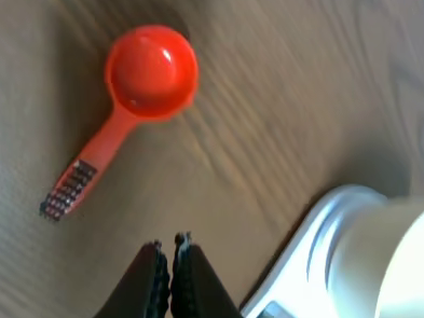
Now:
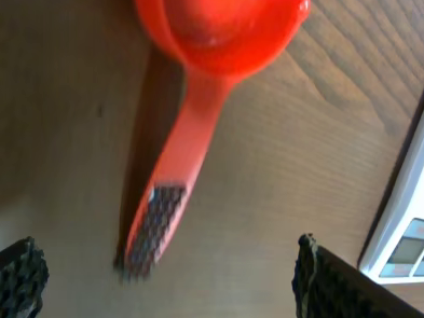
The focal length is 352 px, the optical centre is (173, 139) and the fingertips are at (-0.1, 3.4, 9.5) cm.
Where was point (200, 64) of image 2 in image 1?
[123, 105]
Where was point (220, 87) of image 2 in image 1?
[131, 120]
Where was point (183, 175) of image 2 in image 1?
[98, 160]
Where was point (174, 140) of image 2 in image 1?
[96, 138]
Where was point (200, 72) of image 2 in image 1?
[122, 108]
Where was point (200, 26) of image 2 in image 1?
[135, 93]
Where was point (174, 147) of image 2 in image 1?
[96, 141]
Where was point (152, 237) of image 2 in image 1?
[69, 194]
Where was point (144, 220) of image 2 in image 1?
[67, 179]
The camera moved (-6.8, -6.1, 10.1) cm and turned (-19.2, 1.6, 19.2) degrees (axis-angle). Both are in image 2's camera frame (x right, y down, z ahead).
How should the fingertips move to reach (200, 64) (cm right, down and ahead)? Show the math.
Same point in image 1: (123, 105)
Lens distortion: small
With the camera's turn undone = (123, 105) rotated by (19.2, -1.6, -19.2) degrees = (78, 2)
Shift in x = 78 - 200 = -122 px
Pixels from centre = 78 - 173 = -95 px
Depth = (focal length * move right - pixels from centre * move ahead) / shift = (352 * (-6.8) - (-95) * 10.1) / (-122) = (-2393.6 - (-959.5)) / (-122) = -1434.1 / (-122) = 11.8 cm
Right of the camera = (x - centre x) * depth / focal length = (200 - 173) * 11.8 / 352 = 0.9 cm
Down from the camera = (y - centre y) * depth / focal length = (64 - 139) * 11.8 / 352 = -2.5 cm
Offset = (right, down, depth) - fingertips = (0.9, -2.5, 11.8) - (-0.1, 3.4, 9.5) = (1.0, -5.9, 2.3) cm
Between the fingers? no
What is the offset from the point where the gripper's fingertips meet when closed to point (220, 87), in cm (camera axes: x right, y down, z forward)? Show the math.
Same point in image 1: (131, 120)
Lens distortion: small
With the camera's turn undone = (131, 120) rotated by (19.2, -1.6, -19.2) degrees = (93, 15)
Shift in x = 93 - 220 = -127 px
Pixels from centre = 93 - 173 = -80 px
Depth = (focal length * move right - pixels from centre * move ahead) / shift = (352 * (-6.8) - (-80) * 10.1) / (-127) = (-2393.6 - (-808)) / (-127) = -1585.6 / (-127) = 12.5 cm
Right of the camera = (x - centre x) * depth / focal length = (220 - 173) * 12.5 / 352 = 1.7 cm
Down from the camera = (y - centre y) * depth / focal length = (87 - 139) * 12.5 / 352 = -1.8 cm
Offset = (right, down, depth) - fingertips = (1.7, -1.8, 12.5) - (-0.1, 3.4, 9.5) = (1.8, -5.2, 3.0) cm
Between the fingers? no
